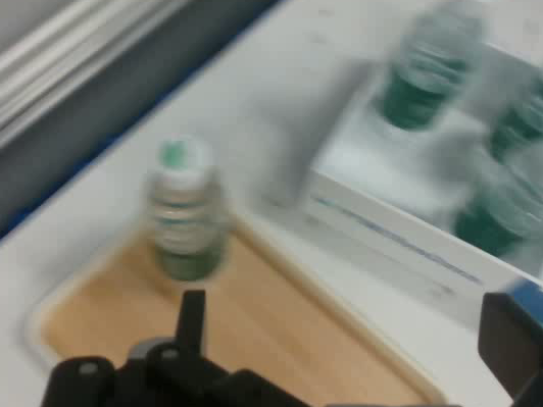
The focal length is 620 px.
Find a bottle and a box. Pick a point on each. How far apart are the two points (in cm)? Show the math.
Bottle: pixel (188, 213), depth ≈ 39.0 cm
Box: pixel (378, 187), depth ≈ 58.0 cm
Gap in the image plane ≈ 16.4 cm
Depth gap = 58.0 - 39.0 = 19.0 cm
Straight-line distance = √(gap in the image plane² + depth gap²) = √(16.4² + 19.0²) = 25.1 cm
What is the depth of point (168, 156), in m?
0.36
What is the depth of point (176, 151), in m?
0.36
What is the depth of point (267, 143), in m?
0.60
